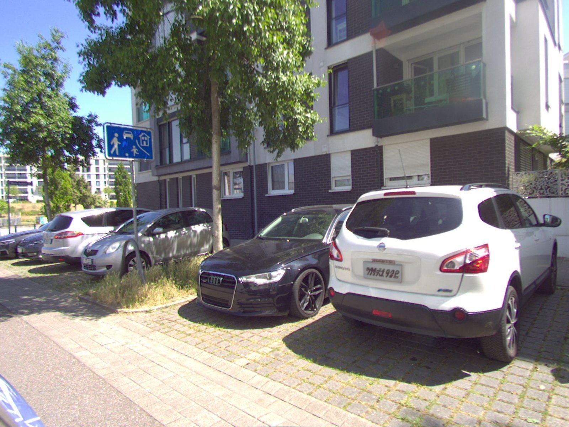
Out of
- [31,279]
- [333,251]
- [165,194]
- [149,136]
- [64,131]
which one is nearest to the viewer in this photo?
[333,251]

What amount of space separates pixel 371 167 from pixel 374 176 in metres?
0.28

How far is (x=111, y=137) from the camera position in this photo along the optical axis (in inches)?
264

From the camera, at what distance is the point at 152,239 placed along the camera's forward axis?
8.23 meters

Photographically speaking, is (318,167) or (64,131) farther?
(64,131)

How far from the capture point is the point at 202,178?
16900 mm

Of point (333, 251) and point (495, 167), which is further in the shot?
point (495, 167)

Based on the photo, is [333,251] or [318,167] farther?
[318,167]

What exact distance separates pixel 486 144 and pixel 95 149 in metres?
16.4

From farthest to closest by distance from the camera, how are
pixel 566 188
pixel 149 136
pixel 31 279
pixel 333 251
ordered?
pixel 31 279 > pixel 566 188 > pixel 149 136 > pixel 333 251

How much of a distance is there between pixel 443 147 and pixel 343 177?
3.30 m

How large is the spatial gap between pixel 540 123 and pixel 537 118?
0.16 metres

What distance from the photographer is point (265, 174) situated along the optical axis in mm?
14068

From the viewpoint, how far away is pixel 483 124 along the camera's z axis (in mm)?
8770

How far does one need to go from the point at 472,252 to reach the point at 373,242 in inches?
32.2

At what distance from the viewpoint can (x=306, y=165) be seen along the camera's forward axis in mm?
12647

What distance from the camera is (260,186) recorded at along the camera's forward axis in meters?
14.4

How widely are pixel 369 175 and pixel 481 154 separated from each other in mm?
3110

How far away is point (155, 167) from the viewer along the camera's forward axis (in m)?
18.7

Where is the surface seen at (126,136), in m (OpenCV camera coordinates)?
(-3.09, -1.47, 6.92)

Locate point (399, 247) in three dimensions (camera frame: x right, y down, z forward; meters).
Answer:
(1.01, 0.29, 3.12)

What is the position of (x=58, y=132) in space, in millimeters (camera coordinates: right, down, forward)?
(-9515, -3309, 14942)

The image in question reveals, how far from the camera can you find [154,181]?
19948mm
